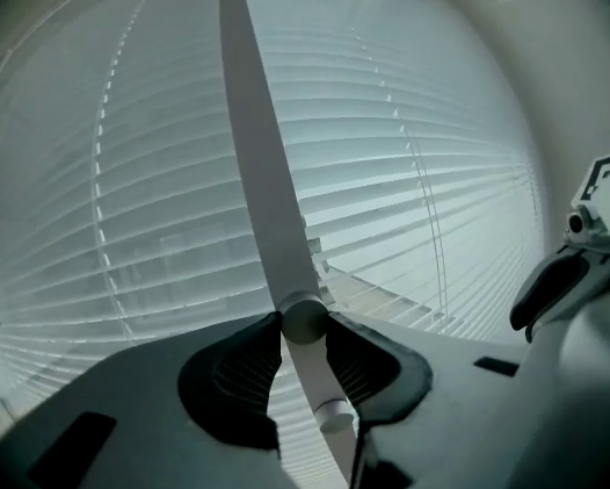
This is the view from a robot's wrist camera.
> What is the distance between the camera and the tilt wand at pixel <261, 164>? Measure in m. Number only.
0.104
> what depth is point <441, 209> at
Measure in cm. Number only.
18.7
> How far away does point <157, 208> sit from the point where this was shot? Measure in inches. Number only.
4.2
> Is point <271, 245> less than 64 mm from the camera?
no
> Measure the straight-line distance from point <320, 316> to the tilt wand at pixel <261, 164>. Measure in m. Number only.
0.102
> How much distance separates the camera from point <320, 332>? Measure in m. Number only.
0.102
